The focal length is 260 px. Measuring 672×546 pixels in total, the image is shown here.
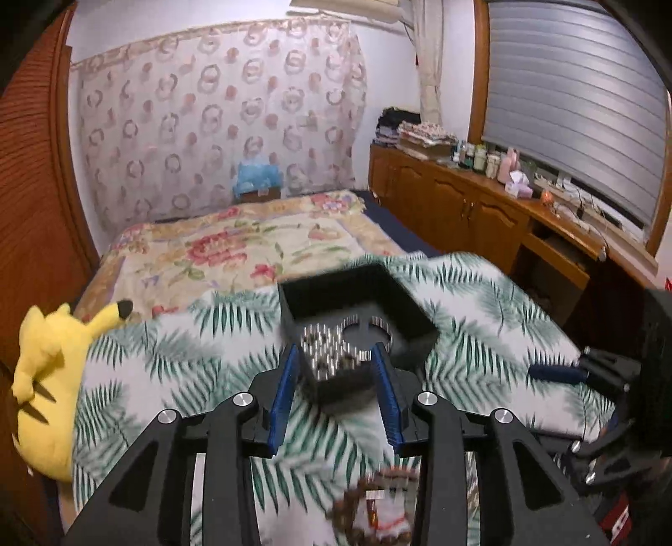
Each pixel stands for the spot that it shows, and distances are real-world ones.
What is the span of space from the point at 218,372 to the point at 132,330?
0.524ft

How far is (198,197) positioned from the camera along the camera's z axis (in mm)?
1712

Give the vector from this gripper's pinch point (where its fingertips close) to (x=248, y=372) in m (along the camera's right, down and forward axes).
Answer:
(-0.091, 0.055, 0.117)

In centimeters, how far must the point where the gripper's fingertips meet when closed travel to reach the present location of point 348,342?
15.4

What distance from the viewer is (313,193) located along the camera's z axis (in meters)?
2.02

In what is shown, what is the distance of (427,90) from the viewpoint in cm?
151.6

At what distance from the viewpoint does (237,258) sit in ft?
3.04

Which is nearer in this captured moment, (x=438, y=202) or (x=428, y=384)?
(x=428, y=384)

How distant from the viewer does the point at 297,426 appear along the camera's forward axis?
20.7 cm

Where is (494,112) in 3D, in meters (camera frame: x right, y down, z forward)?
(1.130, -1.240, 1.271)

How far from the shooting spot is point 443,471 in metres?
0.05

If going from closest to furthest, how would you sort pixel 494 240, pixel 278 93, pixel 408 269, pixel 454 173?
pixel 408 269
pixel 494 240
pixel 454 173
pixel 278 93

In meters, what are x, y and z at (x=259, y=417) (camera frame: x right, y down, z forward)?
(-0.024, 0.041, 0.072)

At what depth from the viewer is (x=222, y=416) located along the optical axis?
0.220 ft

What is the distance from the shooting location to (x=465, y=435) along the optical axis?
6.2 cm

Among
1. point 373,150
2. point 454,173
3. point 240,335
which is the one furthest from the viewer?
point 373,150

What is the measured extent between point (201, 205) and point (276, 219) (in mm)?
998

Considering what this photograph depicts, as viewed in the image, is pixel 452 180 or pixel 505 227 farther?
pixel 452 180

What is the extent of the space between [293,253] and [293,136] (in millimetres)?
1304

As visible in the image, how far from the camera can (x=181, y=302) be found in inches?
27.85

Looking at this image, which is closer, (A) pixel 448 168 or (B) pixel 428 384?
(B) pixel 428 384

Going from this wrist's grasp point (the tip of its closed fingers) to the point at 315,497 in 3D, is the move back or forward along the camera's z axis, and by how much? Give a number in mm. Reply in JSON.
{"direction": "forward", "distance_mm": 26}

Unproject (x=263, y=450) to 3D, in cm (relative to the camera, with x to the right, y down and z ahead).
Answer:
(-2.1, 4.9, 6.3)

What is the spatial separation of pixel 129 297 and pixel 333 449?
852 millimetres

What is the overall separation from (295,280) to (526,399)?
1.001ft

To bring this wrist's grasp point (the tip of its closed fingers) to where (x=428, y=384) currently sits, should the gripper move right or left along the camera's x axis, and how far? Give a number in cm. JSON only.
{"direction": "right", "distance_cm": 9.7}

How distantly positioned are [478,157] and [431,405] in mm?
1877
